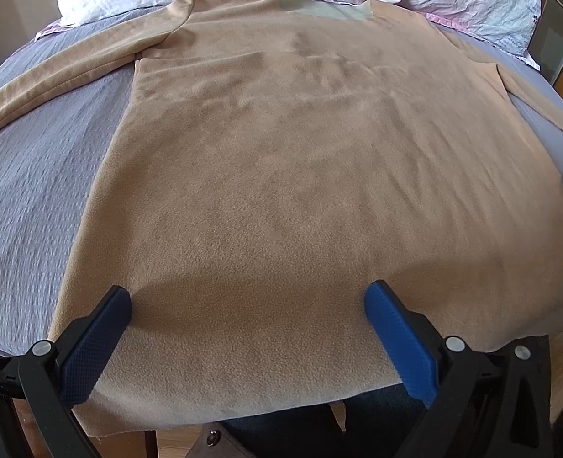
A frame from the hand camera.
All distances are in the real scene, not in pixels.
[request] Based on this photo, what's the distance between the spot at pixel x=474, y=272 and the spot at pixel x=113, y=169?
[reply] They're about 19.1cm apart.
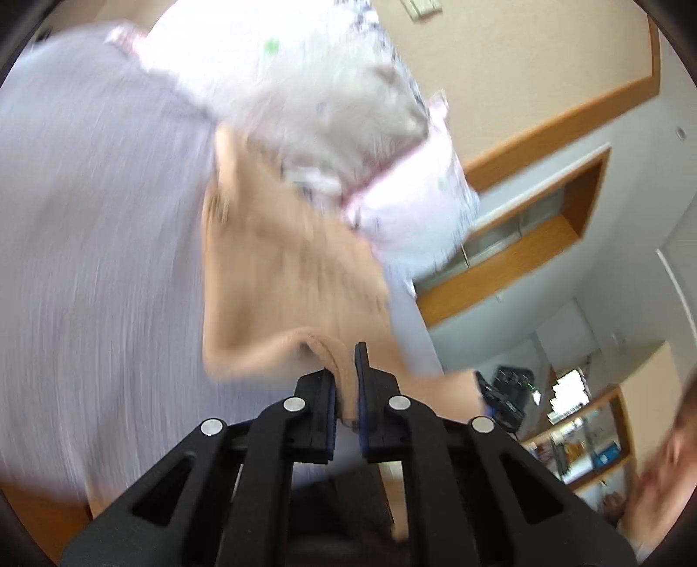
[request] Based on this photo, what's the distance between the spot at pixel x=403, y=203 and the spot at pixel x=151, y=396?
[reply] They're about 59.5cm apart.
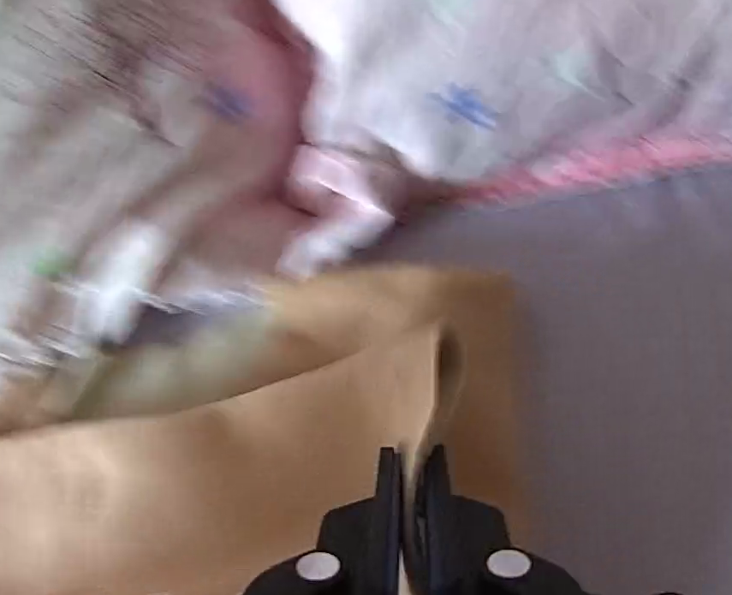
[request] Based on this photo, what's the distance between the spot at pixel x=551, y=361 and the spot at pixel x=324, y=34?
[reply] They're about 17.6cm apart.
